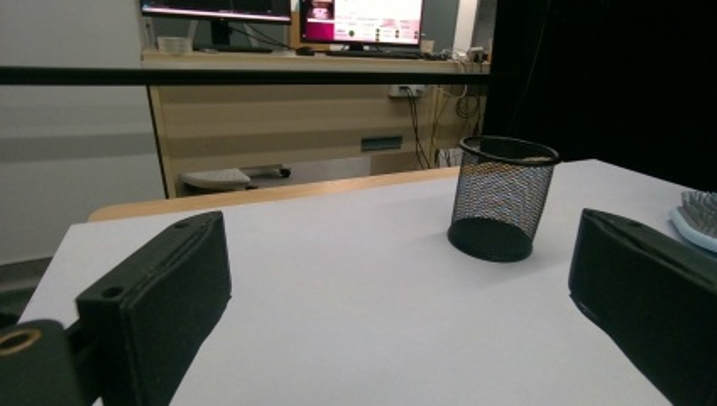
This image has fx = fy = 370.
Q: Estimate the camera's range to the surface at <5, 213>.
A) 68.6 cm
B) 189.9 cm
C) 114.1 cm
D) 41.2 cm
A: C) 114.1 cm
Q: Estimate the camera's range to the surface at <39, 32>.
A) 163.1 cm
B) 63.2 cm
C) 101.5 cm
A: C) 101.5 cm
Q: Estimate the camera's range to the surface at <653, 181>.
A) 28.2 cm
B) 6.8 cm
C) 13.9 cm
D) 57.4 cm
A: D) 57.4 cm
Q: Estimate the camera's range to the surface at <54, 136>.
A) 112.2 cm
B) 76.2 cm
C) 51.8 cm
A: A) 112.2 cm
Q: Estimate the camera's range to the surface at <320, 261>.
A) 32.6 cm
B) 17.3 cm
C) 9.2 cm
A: A) 32.6 cm
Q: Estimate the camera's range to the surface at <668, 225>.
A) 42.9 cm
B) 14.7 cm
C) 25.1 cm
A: A) 42.9 cm
